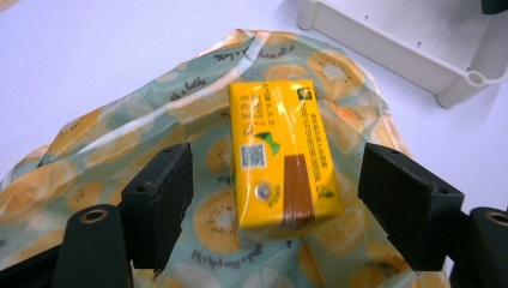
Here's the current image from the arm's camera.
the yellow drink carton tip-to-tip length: 6.1 cm
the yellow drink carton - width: 3.9 cm
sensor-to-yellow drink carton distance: 10.3 cm
